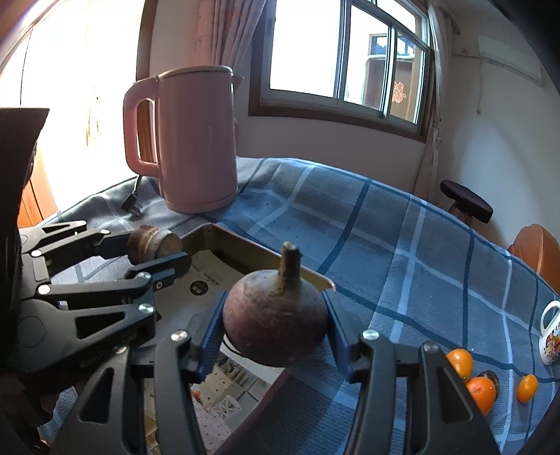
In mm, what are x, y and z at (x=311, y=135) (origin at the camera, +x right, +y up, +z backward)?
(226, 621, -1154)

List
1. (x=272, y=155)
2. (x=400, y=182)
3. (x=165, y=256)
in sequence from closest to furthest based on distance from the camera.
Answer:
(x=165, y=256) → (x=272, y=155) → (x=400, y=182)

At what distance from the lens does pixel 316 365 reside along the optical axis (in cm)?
15.1

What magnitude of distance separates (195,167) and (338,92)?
1300mm

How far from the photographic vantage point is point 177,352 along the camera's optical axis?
0.064 m

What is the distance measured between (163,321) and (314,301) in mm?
150

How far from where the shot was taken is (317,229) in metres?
0.302

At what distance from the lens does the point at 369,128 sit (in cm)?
129.1

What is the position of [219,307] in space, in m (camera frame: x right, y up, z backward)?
(-0.025, -0.032, -0.096)

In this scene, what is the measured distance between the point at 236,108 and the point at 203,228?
935 millimetres

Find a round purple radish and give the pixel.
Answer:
[275,315]

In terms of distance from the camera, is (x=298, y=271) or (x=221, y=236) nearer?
(x=298, y=271)

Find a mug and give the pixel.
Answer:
(551, 336)

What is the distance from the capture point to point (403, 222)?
283 mm

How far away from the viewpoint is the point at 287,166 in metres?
0.377

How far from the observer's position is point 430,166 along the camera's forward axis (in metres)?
1.711

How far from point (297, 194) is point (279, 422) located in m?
0.311

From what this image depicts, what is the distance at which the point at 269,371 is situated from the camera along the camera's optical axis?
0.468 ft

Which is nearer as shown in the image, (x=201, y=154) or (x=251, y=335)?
(x=251, y=335)
